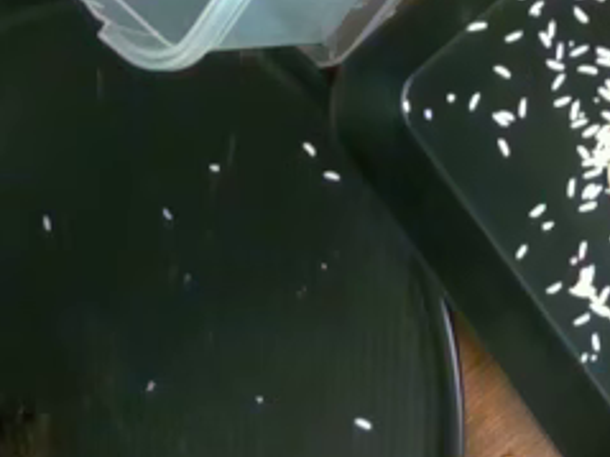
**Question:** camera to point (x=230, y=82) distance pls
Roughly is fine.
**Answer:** 35 cm

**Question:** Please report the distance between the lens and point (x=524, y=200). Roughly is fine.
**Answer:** 30 cm

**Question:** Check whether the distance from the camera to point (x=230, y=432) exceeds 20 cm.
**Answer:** Yep

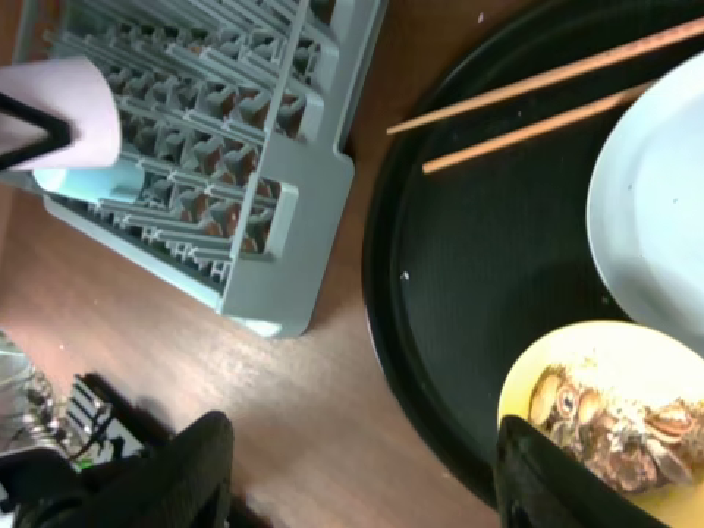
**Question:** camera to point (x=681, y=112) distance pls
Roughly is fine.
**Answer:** 28 cm

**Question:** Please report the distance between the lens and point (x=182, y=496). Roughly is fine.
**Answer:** 7 cm

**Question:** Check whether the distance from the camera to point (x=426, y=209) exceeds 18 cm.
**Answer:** Yep

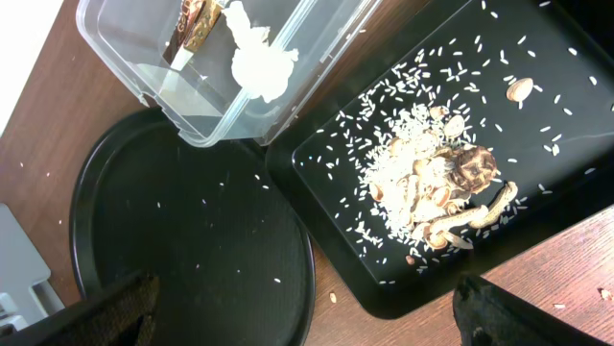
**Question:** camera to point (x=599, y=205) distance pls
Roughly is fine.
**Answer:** 22 cm

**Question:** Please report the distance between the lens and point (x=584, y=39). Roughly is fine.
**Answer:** 23 cm

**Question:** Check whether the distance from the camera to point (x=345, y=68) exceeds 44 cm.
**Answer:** Nope

